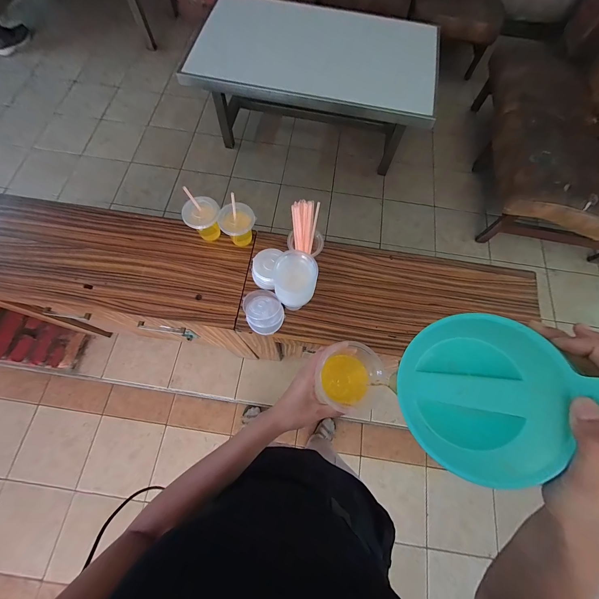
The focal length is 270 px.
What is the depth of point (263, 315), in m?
0.674
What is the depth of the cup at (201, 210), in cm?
69.5
